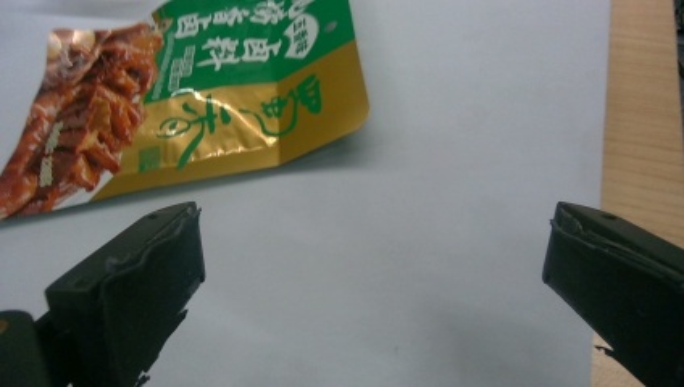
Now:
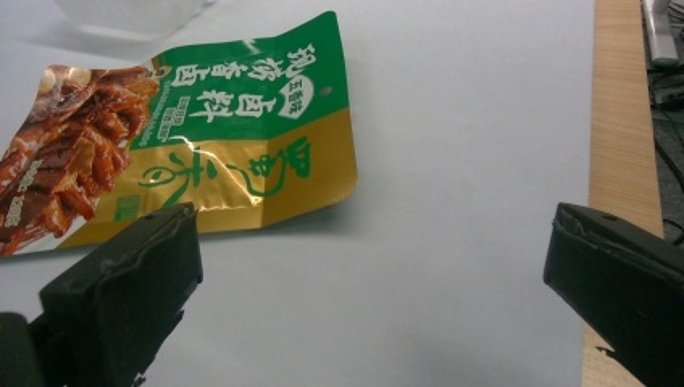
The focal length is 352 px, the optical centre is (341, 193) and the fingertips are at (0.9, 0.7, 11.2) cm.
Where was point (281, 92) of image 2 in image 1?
[286, 33]
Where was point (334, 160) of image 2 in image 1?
[345, 93]
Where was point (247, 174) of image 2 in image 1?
[260, 117]
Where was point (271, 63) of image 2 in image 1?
[273, 5]
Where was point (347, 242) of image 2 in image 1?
[363, 173]
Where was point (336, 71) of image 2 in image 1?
[339, 5]
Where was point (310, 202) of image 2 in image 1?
[324, 136]
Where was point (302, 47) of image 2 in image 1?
out of view
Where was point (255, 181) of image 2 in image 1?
[269, 122]
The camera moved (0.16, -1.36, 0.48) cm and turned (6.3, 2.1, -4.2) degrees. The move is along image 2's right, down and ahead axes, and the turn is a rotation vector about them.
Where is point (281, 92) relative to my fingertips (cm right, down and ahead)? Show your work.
In image 1: (286, 33)
Lens distortion: small
With the camera's turn undone = (286, 33) rotated by (-6.3, -2.1, 4.2) degrees = (285, 73)
Shift in y = 73 − 92 = -19 px
Pixels from centre = 73 − 193 = -120 px
Depth = (focal length × move down − pixels from centre × move ahead) / shift = (352 × (-1.36) − (-120) × 0.48) / (-19) = (-478.72 − (-57.6)) / (-19) = -421.12 / (-19) = 22.2 cm
Right of the camera = (x − centre x) × depth / focal length = (281 − 341) × 22.2 / 352 = -3.8 cm
Down from the camera = (y − centre y) × depth / focal length = (92 − 193) × 22.2 / 352 = -6.4 cm
Offset = (right, down, depth) − fingertips = (-3.8, -6.4, 22.2) − (0.9, 0.7, 11.2) = (-4.7, -7.1, 11.0) cm
Would closing now pinch that exact spot? no
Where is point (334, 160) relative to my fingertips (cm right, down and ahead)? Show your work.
In image 1: (345, 93)
Lens distortion: small
With the camera's turn undone = (345, 93) rotated by (-6.3, -2.1, 4.2) degrees = (338, 134)
Shift in y = 134 − 160 = -26 px
Pixels from centre = 134 − 193 = -59 px
Depth = (focal length × move down − pixels from centre × move ahead) / shift = (352 × (-1.36) − (-59) × 0.48) / (-26) = (-478.72 − (-28.32)) / (-26) = -450.4 / (-26) = 17.3 cm
Right of the camera = (x − centre x) × depth / focal length = (334 − 341) × 17.3 / 352 = -0.3 cm
Down from the camera = (y − centre y) × depth / focal length = (160 − 193) × 17.3 / 352 = -1.6 cm
Offset = (right, down, depth) − fingertips = (-0.3, -1.6, 17.3) − (0.9, 0.7, 11.2) = (-1.2, -2.3, 6.1) cm
Would closing now pinch that exact spot? no
